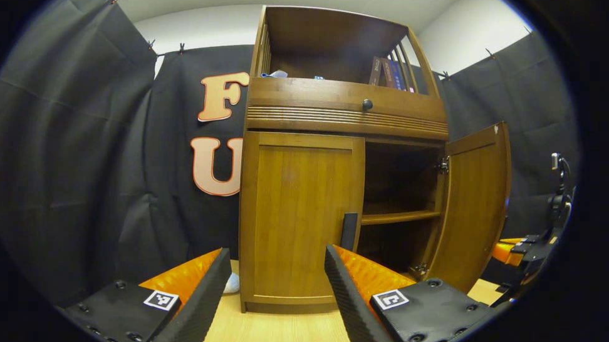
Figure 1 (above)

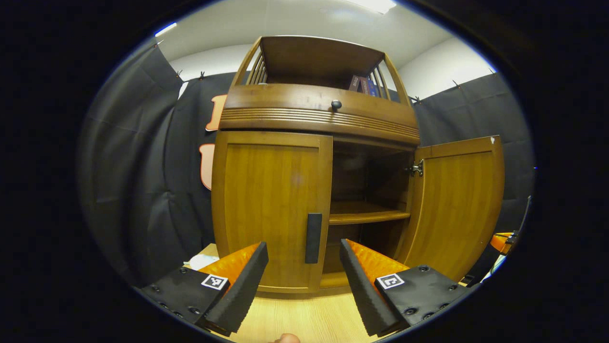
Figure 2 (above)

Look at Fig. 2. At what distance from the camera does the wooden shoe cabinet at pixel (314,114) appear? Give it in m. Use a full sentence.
Seen from the camera, the wooden shoe cabinet at pixel (314,114) lies at a depth of 0.351 m.
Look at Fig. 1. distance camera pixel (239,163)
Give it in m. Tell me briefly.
The distance from the camera to pixel (239,163) is 0.910 m.
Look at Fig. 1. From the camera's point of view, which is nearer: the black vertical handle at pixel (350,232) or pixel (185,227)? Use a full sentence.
For the black vertical handle at pixel (350,232) versus pixel (185,227), closer to the camera is the black vertical handle at pixel (350,232).
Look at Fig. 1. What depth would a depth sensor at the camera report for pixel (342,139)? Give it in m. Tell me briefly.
The camera is separated from pixel (342,139) by 0.451 m.
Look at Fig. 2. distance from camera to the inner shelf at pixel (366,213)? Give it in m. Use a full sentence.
The inner shelf at pixel (366,213) appears at a camera distance of 0.419 m.
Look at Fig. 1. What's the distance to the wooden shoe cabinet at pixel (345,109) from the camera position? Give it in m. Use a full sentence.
Measured from the camera, the wooden shoe cabinet at pixel (345,109) is 0.459 m away.
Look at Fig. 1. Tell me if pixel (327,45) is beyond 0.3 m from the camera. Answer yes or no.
Yes
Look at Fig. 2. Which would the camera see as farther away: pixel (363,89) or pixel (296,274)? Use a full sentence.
Between pixel (363,89) and pixel (296,274), the one lying at greater depth is pixel (363,89).
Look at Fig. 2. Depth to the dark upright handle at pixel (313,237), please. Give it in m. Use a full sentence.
Relative to the camera, the dark upright handle at pixel (313,237) sits at a depth of 0.309 m.
